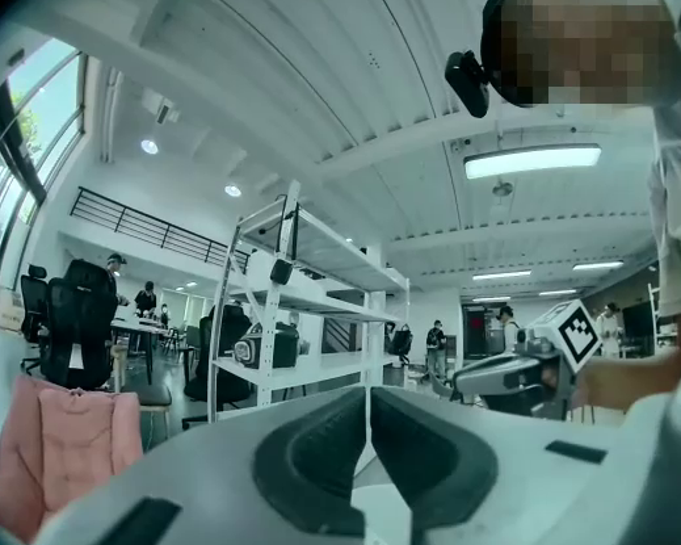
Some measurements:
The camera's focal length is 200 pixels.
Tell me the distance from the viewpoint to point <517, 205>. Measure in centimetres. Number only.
194.9

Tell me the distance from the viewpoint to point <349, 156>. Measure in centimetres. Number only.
175.1

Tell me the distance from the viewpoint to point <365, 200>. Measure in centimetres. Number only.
250.8

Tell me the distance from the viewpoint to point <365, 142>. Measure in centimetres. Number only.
166.7

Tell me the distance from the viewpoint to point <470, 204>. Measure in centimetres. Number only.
219.5

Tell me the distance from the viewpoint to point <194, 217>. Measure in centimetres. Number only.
578.0

